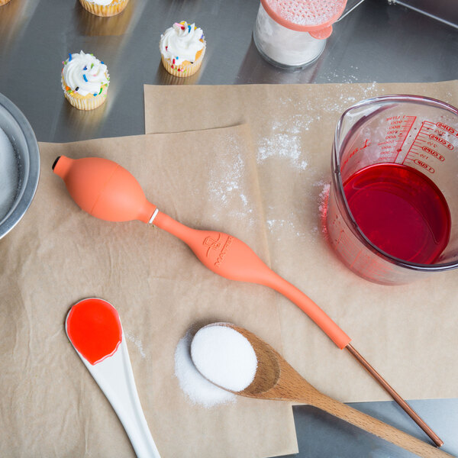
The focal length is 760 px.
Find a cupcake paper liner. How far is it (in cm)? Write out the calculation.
Position in the image: (85, 99)
Edges: (63, 94), (104, 101)
Size in pixels = √((104 - 63)² + (101 - 94)²) = 42 px
True size ≈ 4.1 cm
Depth = focal length × true size / size in pixels = 760 × 4.1 / 42 = 74.2 cm
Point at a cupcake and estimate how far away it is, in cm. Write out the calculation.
Position in the image: (85, 81)
Edges: (79, 53), (91, 109)
Size in pixels = √((91 - 79)² + (109 - 53)²) = 57 px
True size ≈ 5.6 cm
Depth = focal length × true size / size in pixels = 760 × 5.6 / 57 = 74.7 cm
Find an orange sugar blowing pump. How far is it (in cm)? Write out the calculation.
Position in the image: (208, 247)
Edges: (62, 156), (440, 443)
Size in pixels = √((440 - 62)² + (443 - 156)²) = 475 px
True size ≈ 45.0 cm
Depth = focal length × true size / size in pixels = 760 × 45.0 / 475 = 72.0 cm
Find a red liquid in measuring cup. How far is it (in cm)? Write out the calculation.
Position in the image: (400, 211)
Edges: (355, 173), (443, 249)
Size in pixels = √((443 - 355)² + (249 - 173)²) = 116 px
True size ≈ 11.2 cm
Depth = focal length × true size / size in pixels = 760 × 11.2 / 116 = 73.4 cm
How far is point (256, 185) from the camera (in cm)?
77.1
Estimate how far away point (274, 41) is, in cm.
79.3
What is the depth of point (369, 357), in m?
0.732
